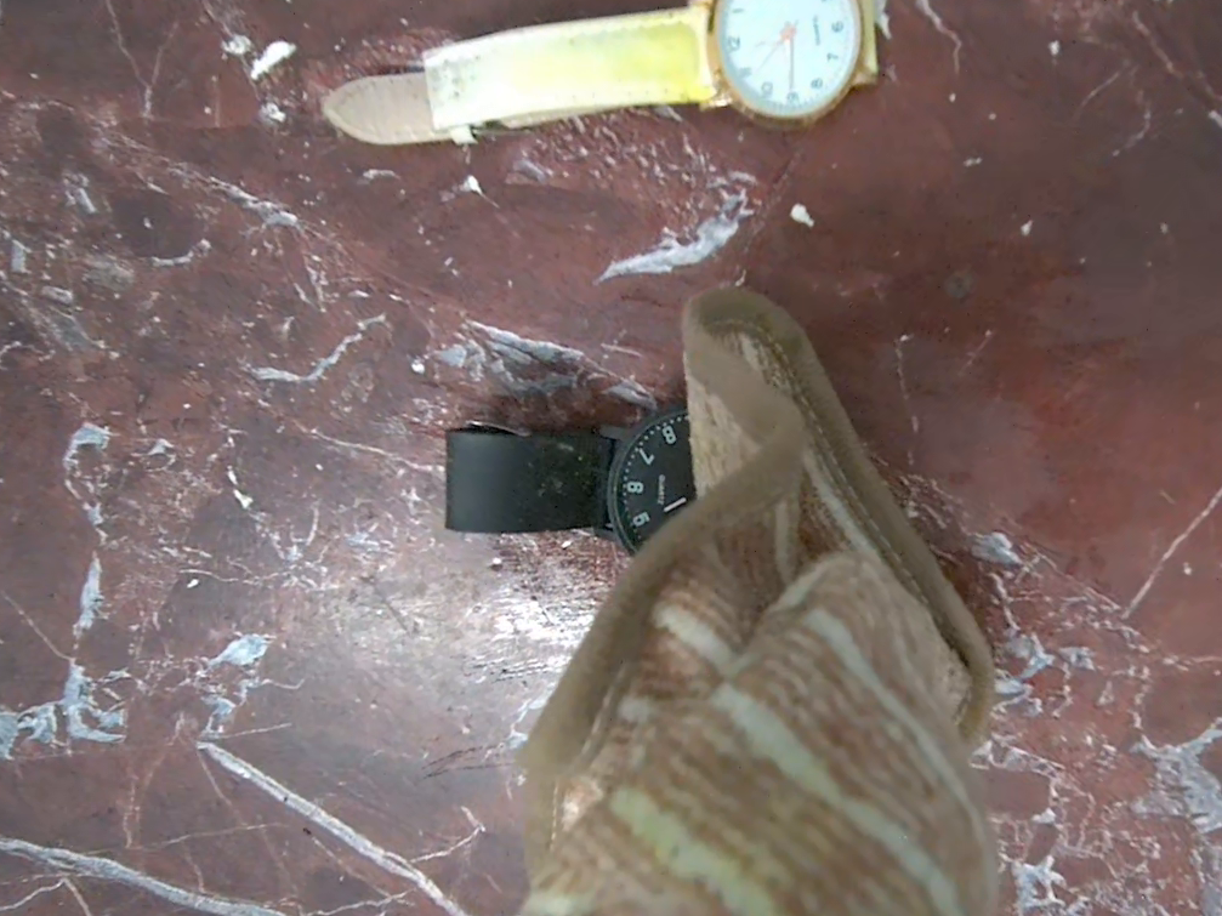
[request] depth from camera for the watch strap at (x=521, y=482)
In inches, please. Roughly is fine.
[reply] I'd say 7 inches.
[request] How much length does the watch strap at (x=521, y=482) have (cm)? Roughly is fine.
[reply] My estimate is 3 centimeters.
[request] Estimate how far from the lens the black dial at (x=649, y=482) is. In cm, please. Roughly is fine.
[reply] Looks like 19 centimeters.
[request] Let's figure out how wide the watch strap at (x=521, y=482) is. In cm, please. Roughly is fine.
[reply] roughly 2 centimeters
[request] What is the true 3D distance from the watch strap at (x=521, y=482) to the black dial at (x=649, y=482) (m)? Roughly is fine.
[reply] Close to 0.03 meters.
